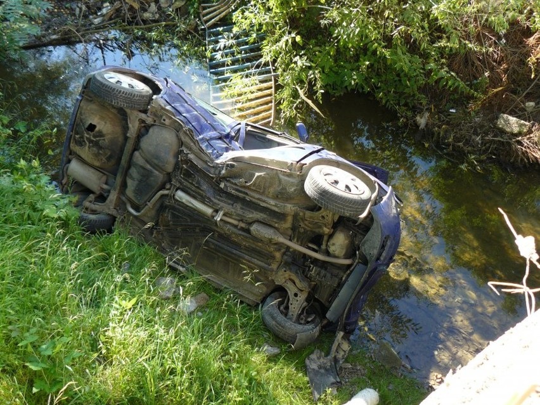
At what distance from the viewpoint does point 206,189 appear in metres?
3.98

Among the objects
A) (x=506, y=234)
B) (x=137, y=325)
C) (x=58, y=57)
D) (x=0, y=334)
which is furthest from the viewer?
(x=58, y=57)

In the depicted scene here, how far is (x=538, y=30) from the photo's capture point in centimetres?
751

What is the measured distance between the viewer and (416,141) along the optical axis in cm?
764

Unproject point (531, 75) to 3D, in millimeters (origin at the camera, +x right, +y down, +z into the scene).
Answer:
(4472, -2168, 7781)

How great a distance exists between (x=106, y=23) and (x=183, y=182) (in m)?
5.70

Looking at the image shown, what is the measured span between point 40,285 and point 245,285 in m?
1.68

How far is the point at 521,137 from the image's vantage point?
747 centimetres

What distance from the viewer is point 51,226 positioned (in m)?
3.95

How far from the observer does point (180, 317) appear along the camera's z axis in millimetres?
3613

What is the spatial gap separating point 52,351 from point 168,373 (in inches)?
30.3

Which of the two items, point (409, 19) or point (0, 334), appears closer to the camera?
point (0, 334)

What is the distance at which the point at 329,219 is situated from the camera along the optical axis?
146 inches

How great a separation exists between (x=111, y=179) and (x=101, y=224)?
1.53 ft

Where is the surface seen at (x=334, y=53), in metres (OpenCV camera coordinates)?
(1.03, -2.38, 7.27)

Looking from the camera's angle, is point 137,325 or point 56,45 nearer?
point 137,325

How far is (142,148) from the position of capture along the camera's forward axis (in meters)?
4.11

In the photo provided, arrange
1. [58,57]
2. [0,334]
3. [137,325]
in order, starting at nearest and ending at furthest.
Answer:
[0,334] < [137,325] < [58,57]

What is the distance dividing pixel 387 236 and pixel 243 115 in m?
3.94

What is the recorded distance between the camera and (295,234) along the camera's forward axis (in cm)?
388

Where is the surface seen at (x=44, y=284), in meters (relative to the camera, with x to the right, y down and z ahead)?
(-1.65, 0.60, 3.34)

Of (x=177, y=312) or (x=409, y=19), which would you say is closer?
(x=177, y=312)

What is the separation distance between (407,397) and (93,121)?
12.6ft
